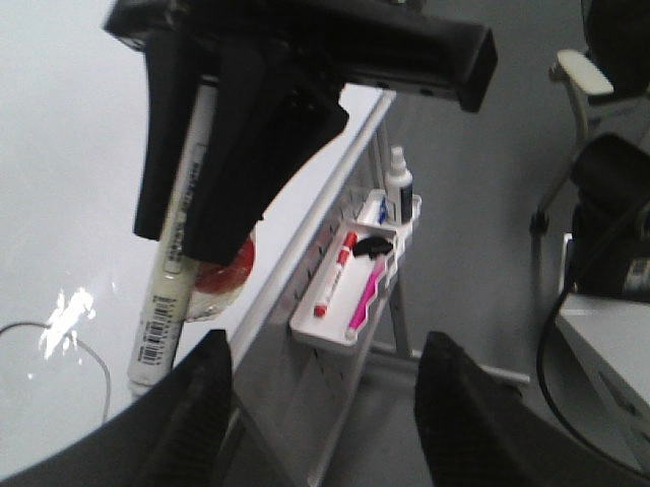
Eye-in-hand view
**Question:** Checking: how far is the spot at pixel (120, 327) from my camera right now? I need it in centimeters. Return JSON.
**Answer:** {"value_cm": 36.0}

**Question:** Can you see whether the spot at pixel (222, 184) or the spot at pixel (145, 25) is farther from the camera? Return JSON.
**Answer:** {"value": "spot at pixel (145, 25)"}

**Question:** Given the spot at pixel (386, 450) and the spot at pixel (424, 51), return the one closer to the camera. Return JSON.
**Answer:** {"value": "spot at pixel (424, 51)"}

